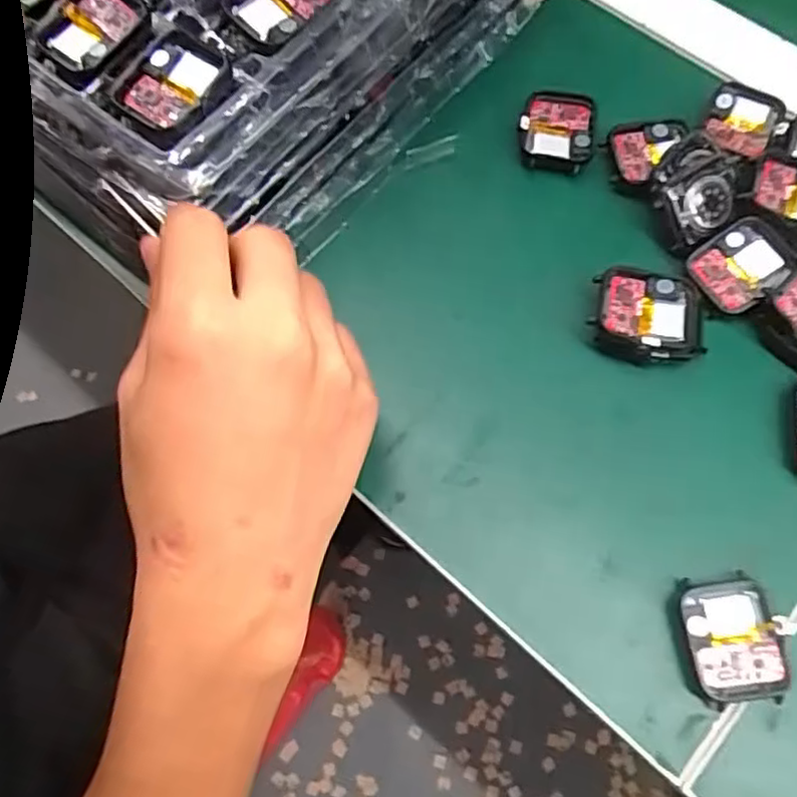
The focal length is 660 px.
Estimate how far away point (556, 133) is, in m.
0.336
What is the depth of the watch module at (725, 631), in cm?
26.2
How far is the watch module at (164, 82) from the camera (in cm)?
26.6
